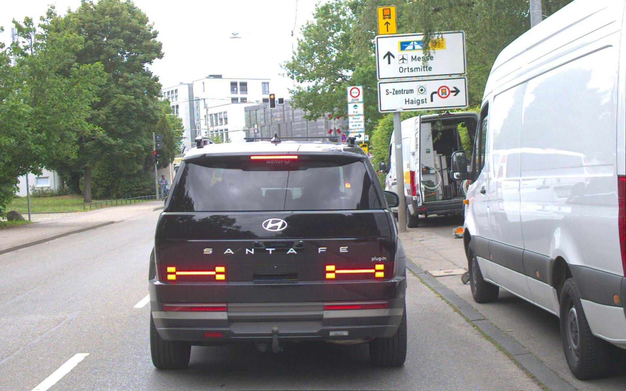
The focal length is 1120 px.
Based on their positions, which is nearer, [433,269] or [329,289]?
[329,289]

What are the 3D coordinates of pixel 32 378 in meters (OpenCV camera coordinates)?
(-2.03, 1.35, 8.14)

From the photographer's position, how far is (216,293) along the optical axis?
294 inches

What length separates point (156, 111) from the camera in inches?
2427

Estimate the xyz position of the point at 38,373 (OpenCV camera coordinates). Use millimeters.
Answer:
(-2021, 1348, 8305)

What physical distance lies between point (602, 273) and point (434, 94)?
18.4 m

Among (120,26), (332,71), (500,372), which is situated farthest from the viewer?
(332,71)

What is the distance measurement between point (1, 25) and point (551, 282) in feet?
97.3

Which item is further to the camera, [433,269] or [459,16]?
[459,16]

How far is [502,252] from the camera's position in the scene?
1044 centimetres

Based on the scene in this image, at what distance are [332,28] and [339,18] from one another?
1.24 meters

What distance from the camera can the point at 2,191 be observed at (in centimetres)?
3517

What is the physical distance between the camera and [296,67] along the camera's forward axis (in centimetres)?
6472

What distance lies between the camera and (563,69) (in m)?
7.91

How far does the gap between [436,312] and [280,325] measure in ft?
14.8

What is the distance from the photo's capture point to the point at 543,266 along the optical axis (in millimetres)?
8476

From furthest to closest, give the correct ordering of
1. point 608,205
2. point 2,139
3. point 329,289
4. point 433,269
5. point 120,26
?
point 120,26, point 2,139, point 433,269, point 329,289, point 608,205

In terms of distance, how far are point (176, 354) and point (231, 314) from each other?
0.85m

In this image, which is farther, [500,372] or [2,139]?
[2,139]

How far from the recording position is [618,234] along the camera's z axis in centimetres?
648

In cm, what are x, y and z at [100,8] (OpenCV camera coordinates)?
(-1165, -1007, 6195)

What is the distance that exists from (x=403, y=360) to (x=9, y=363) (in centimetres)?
318

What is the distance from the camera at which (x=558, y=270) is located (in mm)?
8089
